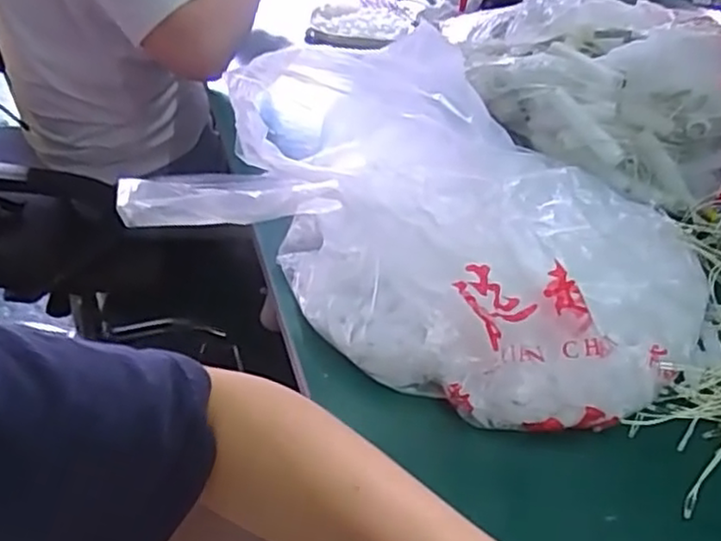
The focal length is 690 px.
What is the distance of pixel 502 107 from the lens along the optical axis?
703 mm

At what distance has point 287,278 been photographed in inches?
20.79

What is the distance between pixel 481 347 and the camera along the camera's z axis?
1.395 feet

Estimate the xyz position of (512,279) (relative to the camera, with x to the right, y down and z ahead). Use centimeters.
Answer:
(9.5, 0.6, 42.2)

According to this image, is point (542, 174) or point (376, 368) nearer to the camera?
point (376, 368)

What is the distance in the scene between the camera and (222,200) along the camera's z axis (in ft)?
1.449

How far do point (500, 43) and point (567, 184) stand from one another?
0.255m

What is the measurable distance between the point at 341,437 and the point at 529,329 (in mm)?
167

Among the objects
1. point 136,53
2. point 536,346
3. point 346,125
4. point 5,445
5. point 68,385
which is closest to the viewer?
point 5,445

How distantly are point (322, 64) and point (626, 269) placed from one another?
0.252 meters

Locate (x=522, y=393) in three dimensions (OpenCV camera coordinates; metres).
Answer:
(0.099, 0.075, 0.409)

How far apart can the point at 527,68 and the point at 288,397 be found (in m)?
0.490

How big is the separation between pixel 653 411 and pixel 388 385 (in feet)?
0.553

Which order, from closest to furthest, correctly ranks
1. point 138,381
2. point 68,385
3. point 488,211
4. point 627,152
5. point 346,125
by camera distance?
point 68,385 → point 138,381 → point 488,211 → point 346,125 → point 627,152

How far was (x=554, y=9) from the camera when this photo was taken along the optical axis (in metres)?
0.709

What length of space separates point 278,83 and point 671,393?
1.087 feet

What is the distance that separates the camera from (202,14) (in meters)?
0.745

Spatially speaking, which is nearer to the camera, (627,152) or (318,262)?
(318,262)

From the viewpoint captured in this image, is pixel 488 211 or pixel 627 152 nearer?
pixel 488 211

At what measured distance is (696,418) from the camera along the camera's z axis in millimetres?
429

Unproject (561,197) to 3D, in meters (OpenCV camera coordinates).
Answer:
(0.152, -0.054, 0.513)

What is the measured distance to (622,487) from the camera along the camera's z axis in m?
0.384

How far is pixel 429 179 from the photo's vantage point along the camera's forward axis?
1.486 ft
